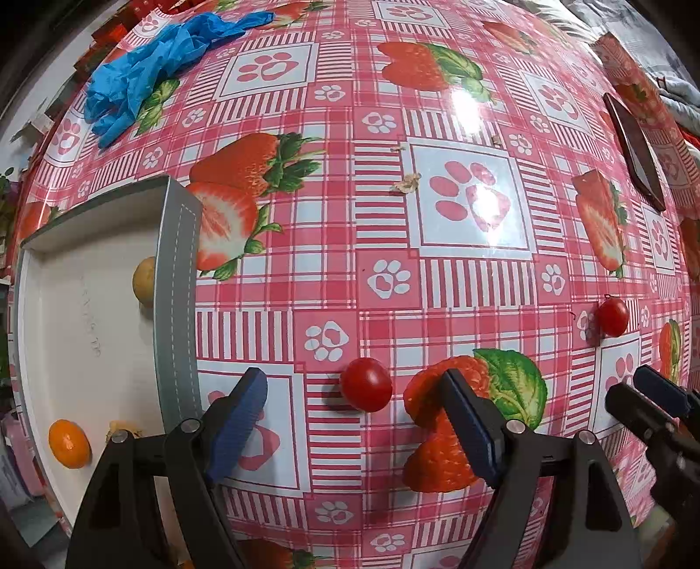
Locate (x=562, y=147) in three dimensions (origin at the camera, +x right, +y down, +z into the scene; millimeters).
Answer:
(162, -117, 136)

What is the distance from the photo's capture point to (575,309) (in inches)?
4.86

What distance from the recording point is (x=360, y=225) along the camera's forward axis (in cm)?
12.8

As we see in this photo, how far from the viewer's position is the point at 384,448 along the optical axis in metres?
0.116

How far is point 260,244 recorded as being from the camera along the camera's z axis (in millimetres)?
126

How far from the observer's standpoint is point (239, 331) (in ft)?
0.399

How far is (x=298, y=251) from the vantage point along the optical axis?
0.125 metres

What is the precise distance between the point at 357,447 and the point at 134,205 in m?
0.175

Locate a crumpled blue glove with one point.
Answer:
(145,66)

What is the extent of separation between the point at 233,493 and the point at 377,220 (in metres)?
0.168

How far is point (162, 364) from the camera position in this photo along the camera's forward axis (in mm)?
88

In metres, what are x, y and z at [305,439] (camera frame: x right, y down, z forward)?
(-0.023, 0.068, 0.116)

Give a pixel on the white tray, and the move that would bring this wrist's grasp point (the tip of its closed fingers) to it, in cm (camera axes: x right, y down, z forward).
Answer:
(180,285), offset (-8.0, -4.1, -2.4)

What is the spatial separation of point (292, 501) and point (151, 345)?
0.113m

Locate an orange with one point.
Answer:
(69, 443)

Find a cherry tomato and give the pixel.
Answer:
(366, 384)

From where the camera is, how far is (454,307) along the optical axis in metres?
0.124

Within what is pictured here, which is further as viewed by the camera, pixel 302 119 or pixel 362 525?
pixel 302 119

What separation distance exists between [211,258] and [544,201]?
0.649 feet

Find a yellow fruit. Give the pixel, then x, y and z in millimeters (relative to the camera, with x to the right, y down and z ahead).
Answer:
[147,280], at (-94, -8, 97)
